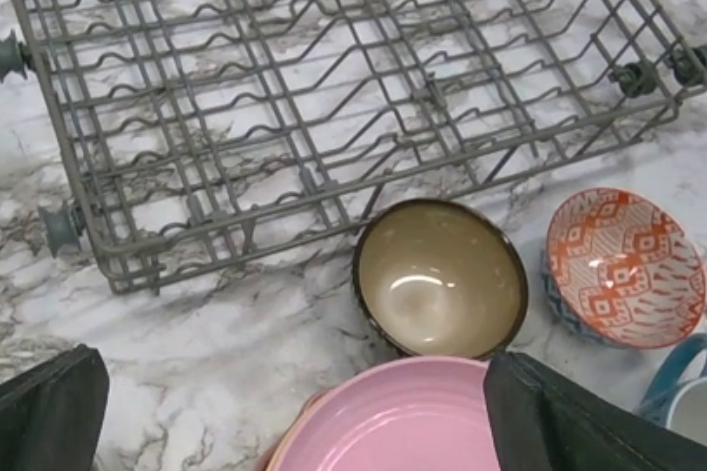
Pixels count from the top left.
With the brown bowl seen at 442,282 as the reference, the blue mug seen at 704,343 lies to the right in the picture.
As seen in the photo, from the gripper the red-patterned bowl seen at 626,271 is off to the right.
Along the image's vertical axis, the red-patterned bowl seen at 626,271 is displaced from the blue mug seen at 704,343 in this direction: up.
